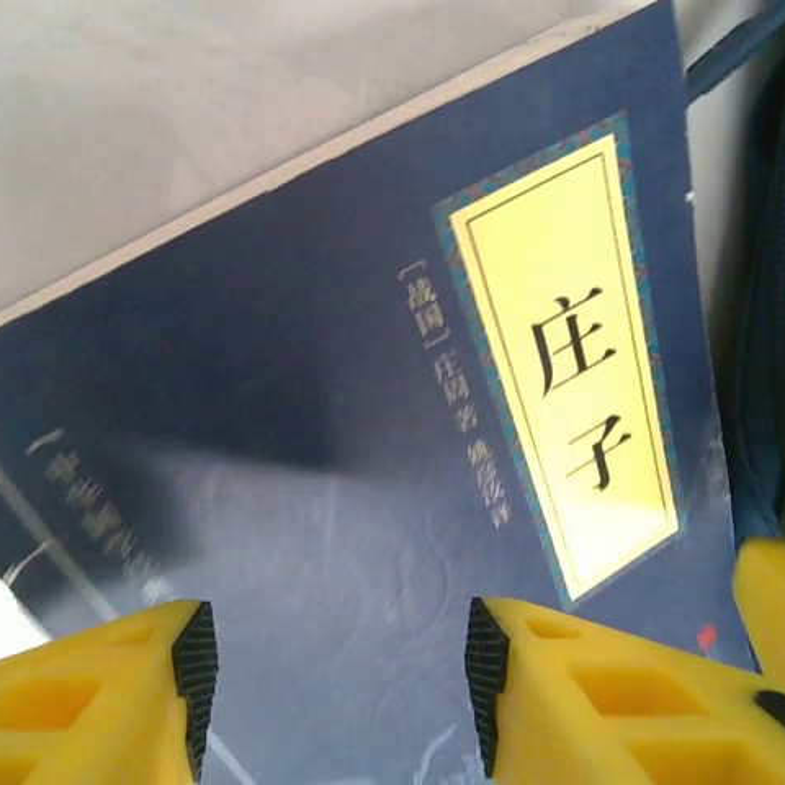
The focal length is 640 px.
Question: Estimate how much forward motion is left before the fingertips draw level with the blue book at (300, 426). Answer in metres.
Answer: 0.023 m

